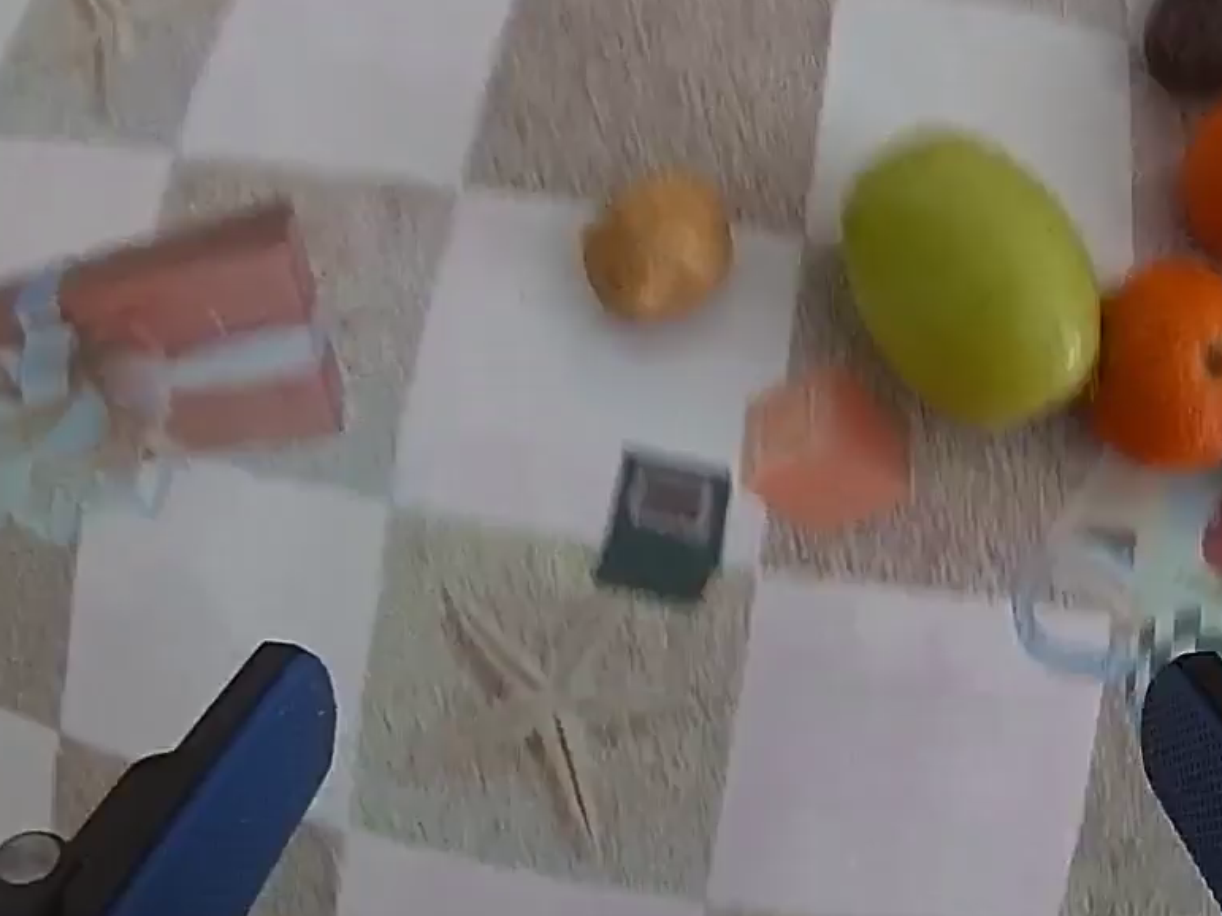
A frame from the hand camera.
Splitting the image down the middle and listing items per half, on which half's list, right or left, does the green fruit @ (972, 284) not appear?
left
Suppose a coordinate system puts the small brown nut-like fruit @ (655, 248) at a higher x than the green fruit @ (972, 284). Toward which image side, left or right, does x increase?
left
